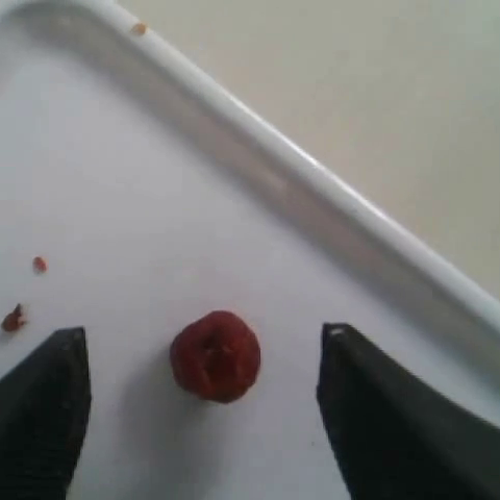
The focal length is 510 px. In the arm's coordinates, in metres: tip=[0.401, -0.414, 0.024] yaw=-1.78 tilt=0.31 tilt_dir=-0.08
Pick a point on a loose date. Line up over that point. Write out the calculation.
Loose date: at (216, 355)
Going straight down, the gripper lands at: (206, 342)
Gap right in the image: about 0.003 m
Gap up in the image: about -0.003 m
Image right, in the arm's axes = (cos(yaw), sin(yaw)) = (cos(-1.78), sin(-1.78)) = (-0.208, -0.978)
Image up, in the arm's axes = (-sin(yaw), cos(yaw)) = (0.978, -0.208)
Move = gap right * image right + gap up * image up = 0.003 * (-0.208, -0.978) + (-0.003) * (0.978, -0.208) = (-0.004, -0.002) m
Goal = tip + move = (0.401, -0.414) + (-0.004, -0.002) = (0.397, -0.416) m
Distance to move = sqrt((-0.004)^2 + (-0.002)^2) = 0.004 m
Lined up already (within 0.02 m)? 0.004 < 0.02, so yes
